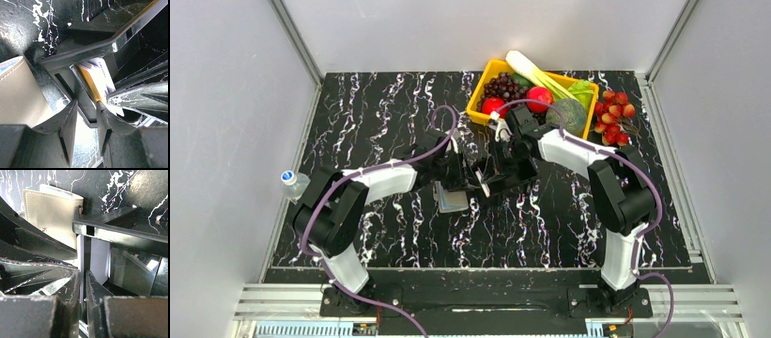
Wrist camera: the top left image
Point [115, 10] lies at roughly 151 mm from the camera.
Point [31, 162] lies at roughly 41 mm from the camera.
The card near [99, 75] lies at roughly 120 mm from the camera.
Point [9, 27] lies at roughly 119 mm from the camera.
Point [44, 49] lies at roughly 144 mm from the camera.
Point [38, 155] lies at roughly 46 mm from the camera.
